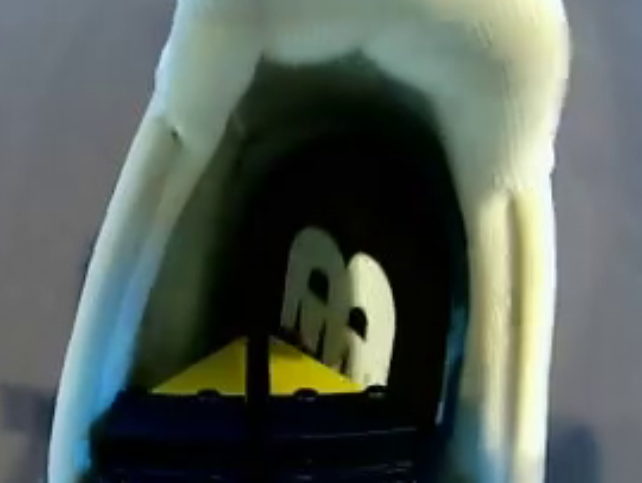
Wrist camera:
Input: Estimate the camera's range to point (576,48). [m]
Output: 0.18 m
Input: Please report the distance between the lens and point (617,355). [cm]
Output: 17 cm
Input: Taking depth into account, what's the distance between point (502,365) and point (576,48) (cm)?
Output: 17 cm
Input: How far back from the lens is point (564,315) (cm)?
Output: 17 cm
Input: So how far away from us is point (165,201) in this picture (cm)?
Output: 7 cm
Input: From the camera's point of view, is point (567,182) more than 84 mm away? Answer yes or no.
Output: yes
